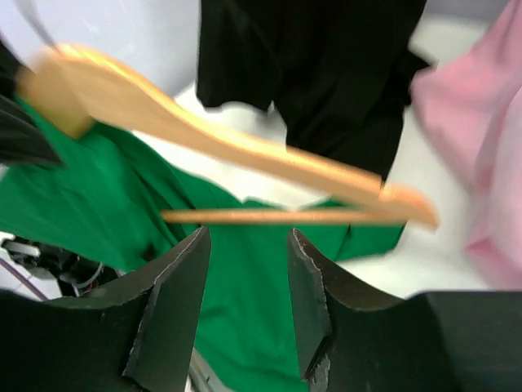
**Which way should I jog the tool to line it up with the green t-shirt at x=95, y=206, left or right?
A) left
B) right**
A

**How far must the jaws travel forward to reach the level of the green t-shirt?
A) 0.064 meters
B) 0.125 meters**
A

